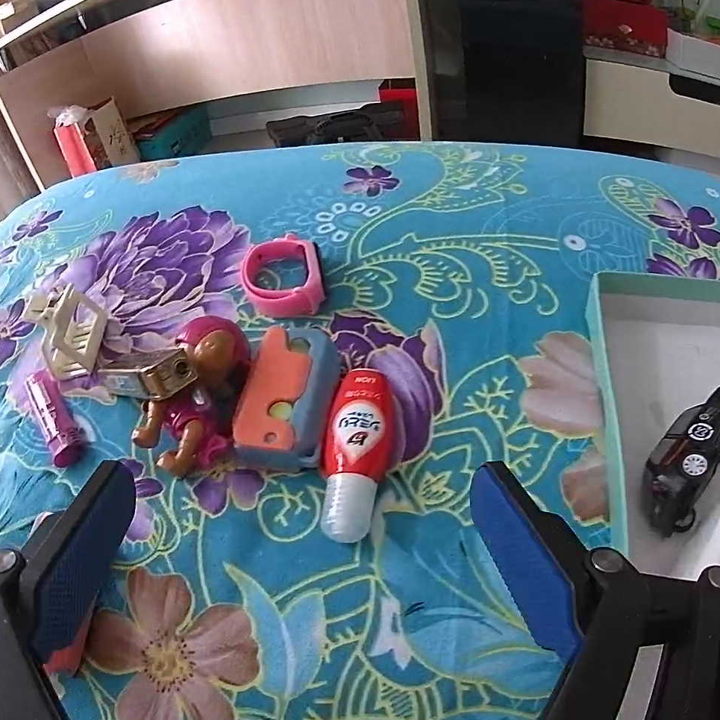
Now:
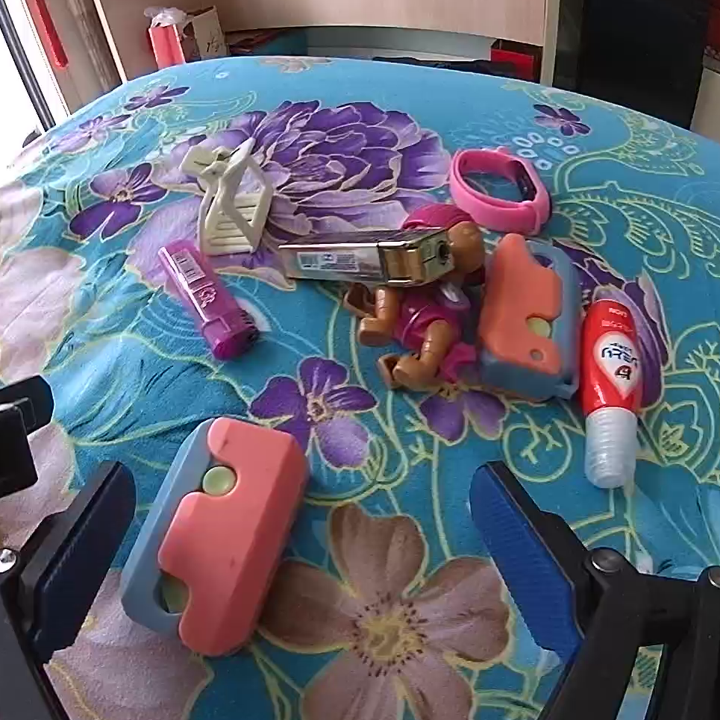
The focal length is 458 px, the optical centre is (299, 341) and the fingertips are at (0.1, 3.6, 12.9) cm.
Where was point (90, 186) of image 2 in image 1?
out of view
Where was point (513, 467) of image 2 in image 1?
[266, 531]
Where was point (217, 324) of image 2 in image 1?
[55, 441]
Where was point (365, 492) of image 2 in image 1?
[150, 557]
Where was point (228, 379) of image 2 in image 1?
[67, 481]
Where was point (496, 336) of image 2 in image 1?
[237, 426]
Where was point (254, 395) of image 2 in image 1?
[78, 492]
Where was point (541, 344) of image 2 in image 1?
[277, 427]
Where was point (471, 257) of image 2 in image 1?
[216, 362]
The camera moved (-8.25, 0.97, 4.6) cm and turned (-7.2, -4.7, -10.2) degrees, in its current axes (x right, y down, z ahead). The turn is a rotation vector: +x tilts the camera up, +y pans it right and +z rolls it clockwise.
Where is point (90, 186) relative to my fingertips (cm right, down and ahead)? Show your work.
Same point in image 1: out of view, so can't triangulate
Depth by eye ≈ 27.8 cm
Right of the camera ≈ -14.3 cm
Down from the camera ≈ -10.7 cm
From the fingertips = (right, down, depth) - fingertips = (-14.3, -10.7, 27.8) - (0.1, 3.6, 12.9) = (-14.4, -14.3, 14.9) cm
Between the fingers? no
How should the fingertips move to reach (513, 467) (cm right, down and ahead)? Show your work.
Same point in image 1: (266, 531)
Lens distortion: too large to triangulate
Depth by eye ≈ 13.7 cm
Right of the camera ≈ 7.2 cm
Down from the camera ≈ 4.2 cm
From the fingertips = (right, down, depth) - fingertips = (7.2, 4.2, 13.7) - (0.1, 3.6, 12.9) = (7.1, 0.6, 0.8) cm
Between the fingers? no
